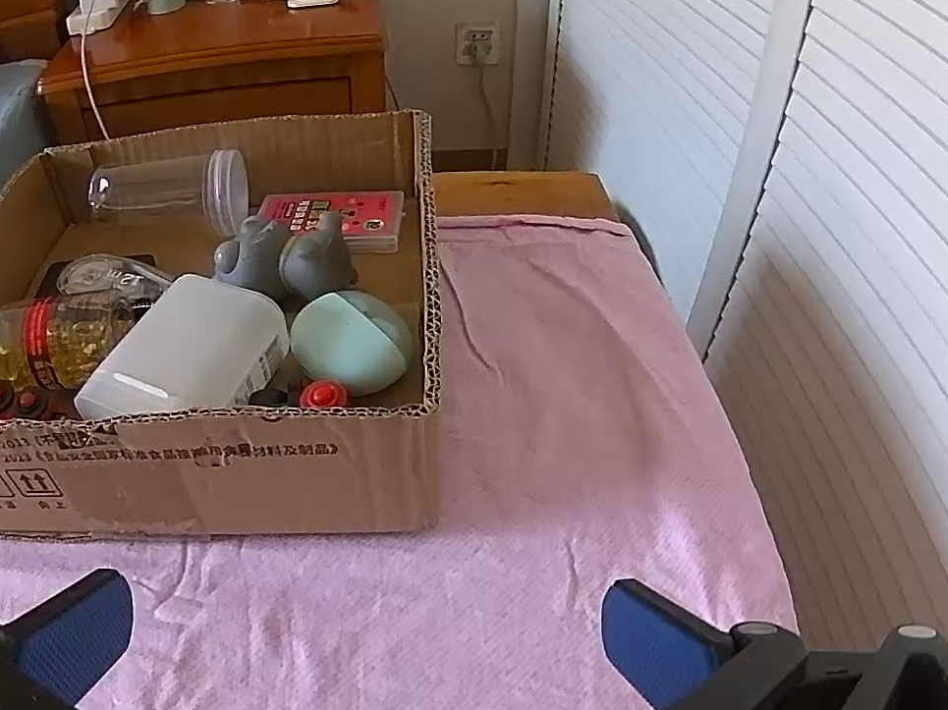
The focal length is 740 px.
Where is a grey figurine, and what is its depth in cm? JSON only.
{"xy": [314, 262], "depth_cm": 34.8}
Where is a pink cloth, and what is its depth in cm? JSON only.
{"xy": [592, 463], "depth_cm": 32.6}
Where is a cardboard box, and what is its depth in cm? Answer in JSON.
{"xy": [222, 471], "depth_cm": 26.8}
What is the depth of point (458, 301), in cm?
40.4
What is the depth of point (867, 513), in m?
0.449
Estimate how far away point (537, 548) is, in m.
0.298
